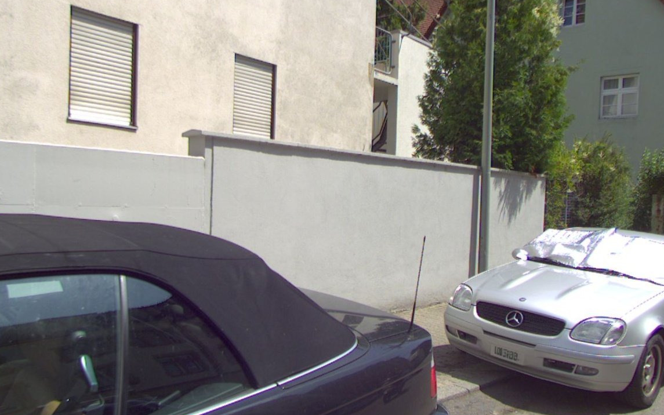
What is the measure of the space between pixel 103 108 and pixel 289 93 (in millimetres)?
3532

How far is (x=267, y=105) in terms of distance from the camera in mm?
9397

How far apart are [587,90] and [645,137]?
248 centimetres

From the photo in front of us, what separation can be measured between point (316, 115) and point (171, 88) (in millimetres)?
3205

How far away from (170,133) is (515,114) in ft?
18.7

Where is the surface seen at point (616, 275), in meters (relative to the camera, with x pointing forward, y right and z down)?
(5.53, 2.57, 0.60)

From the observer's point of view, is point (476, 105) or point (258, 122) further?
point (476, 105)

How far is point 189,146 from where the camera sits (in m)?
5.54

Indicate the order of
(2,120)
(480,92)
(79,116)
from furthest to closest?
(480,92) > (79,116) > (2,120)

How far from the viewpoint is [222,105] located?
857 centimetres

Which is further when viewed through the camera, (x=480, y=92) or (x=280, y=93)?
(x=480, y=92)

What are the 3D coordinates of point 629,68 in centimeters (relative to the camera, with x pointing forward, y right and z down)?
(2069, 999, -455)

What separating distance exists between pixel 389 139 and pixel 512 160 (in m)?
3.12

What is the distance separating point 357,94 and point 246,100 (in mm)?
3001

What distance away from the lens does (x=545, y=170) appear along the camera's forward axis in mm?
10878

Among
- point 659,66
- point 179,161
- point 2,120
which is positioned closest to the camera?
point 179,161

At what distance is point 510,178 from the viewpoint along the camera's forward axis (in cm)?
986

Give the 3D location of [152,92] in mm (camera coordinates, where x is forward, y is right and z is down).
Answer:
(7564, -2427, -1488)

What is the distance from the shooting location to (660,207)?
1661cm

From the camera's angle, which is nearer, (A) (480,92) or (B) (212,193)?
(B) (212,193)

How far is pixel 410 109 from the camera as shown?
1301 centimetres

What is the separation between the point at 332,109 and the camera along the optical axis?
1073 centimetres

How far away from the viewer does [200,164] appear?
535 cm
